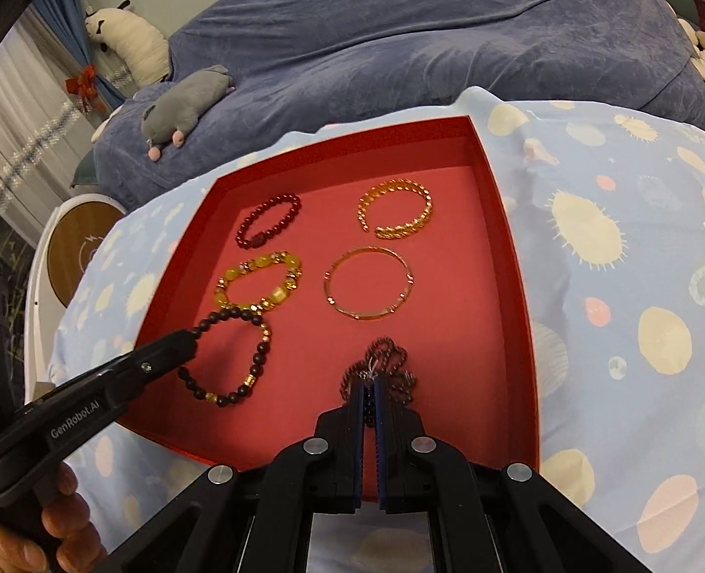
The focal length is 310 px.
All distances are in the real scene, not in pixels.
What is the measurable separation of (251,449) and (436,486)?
0.460 feet

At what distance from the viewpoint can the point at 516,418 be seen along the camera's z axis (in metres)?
0.11

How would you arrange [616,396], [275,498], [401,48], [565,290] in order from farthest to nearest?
[401,48]
[565,290]
[616,396]
[275,498]

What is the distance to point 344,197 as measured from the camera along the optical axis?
25.7 cm

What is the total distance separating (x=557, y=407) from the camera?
0.385 ft

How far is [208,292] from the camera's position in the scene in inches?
9.92

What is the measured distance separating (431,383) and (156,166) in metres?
1.16

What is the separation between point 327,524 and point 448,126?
0.898 ft

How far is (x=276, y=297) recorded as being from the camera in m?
0.21

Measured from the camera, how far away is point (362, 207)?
0.778 ft

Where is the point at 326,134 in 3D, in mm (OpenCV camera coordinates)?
(-34, -188, 346)

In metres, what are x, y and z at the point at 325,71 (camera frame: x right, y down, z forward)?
(-0.085, -0.605, 0.708)

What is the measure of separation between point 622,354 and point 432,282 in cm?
12.4

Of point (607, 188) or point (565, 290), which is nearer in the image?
point (565, 290)

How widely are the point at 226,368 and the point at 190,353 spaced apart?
4.9cm

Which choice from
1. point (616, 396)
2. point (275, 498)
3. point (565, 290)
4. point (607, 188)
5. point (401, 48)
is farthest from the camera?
point (401, 48)

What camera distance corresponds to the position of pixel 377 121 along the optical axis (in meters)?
0.33

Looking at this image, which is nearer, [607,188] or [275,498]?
[275,498]

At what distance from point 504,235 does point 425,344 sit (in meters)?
0.07

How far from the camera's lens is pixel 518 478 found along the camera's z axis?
56 millimetres

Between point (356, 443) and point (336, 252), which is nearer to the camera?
point (356, 443)

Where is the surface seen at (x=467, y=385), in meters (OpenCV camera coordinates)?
(0.058, 0.050, 0.142)

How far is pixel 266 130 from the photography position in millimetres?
763
